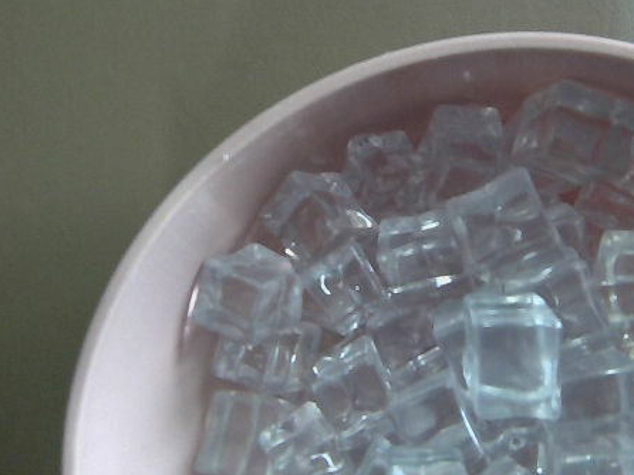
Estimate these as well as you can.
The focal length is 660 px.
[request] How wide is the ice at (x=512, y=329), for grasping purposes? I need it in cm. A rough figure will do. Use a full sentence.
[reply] The breadth of the ice at (x=512, y=329) is about 2 centimetres.
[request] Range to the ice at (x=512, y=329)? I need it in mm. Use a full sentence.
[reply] Relative to the camera, the ice at (x=512, y=329) sits at a depth of 158 millimetres.
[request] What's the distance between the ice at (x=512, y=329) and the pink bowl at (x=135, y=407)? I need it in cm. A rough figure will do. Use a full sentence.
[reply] Going straight from the ice at (x=512, y=329) to the pink bowl at (x=135, y=407) covers 10 centimetres.
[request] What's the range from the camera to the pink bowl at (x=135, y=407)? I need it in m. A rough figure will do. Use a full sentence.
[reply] The pink bowl at (x=135, y=407) sits 0.17 metres from the camera.
